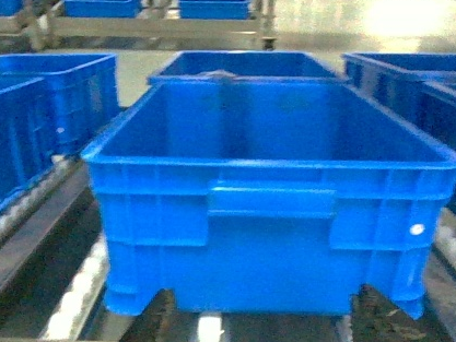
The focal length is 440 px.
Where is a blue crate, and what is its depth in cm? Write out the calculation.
Location: (253, 195)
Endpoints: (97, 196), (448, 198)
Span in the image = √((448 - 97)² + (198 - 196)²) = 351 px
Physical span ≈ 29.3 cm
Distance = focal length · physical span / span in the image = 440 · 29.3 / 351 = 36.7 cm
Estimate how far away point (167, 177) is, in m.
0.36
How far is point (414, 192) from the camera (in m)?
0.36
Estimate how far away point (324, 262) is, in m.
0.39
